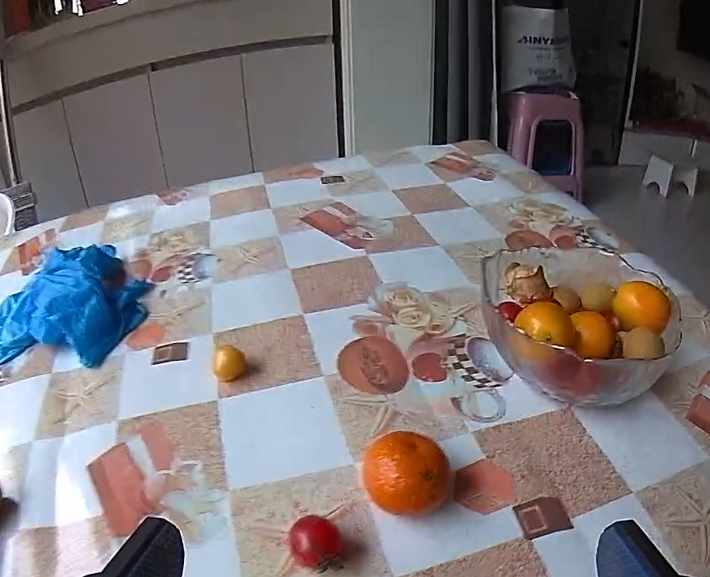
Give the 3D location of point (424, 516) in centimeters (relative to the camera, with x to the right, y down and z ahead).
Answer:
(3.1, 10.2, 20.6)

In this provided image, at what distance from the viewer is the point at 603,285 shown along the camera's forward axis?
0.30m

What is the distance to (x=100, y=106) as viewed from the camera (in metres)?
1.33

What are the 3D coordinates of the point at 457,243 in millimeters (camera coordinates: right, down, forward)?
(88, -40, 423)

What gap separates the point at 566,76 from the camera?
1.56 meters

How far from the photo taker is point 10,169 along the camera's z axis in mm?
1224

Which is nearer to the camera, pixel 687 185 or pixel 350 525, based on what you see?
pixel 350 525

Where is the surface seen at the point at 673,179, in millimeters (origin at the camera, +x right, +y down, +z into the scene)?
(1528, -605, 2053)

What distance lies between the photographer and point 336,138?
161.3 centimetres

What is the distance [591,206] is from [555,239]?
1.66 m

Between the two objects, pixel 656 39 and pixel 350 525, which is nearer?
pixel 350 525

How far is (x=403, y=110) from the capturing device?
149.3cm

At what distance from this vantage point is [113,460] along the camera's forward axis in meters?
0.24

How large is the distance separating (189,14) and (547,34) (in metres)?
1.12

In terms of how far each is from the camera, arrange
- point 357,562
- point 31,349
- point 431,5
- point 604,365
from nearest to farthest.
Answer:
point 357,562, point 604,365, point 31,349, point 431,5

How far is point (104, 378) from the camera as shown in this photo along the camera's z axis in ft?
0.97

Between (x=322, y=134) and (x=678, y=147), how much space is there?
184.5 centimetres

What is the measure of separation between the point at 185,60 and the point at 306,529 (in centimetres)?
150.1

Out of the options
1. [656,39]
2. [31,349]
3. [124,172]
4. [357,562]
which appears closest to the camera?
[357,562]

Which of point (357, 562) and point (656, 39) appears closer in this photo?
point (357, 562)

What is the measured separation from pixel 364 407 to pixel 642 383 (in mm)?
155

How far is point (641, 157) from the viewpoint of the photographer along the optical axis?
6.977ft

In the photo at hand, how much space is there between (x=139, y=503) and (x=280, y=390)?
0.339 feet
